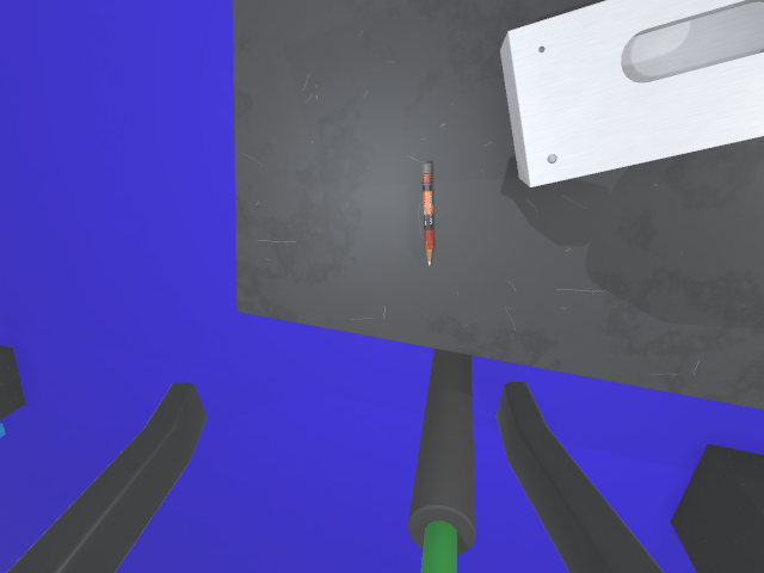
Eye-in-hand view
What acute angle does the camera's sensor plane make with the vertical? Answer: About 68 deg.
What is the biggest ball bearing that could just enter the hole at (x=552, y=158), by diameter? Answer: About 0.007 m.
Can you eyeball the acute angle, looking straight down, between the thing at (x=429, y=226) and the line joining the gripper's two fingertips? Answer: About 86 deg.
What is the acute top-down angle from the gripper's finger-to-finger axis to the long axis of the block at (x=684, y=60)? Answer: About 14 deg.
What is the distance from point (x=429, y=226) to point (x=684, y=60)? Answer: About 0.240 m.
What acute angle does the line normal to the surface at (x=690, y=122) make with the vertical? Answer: About 0 deg.
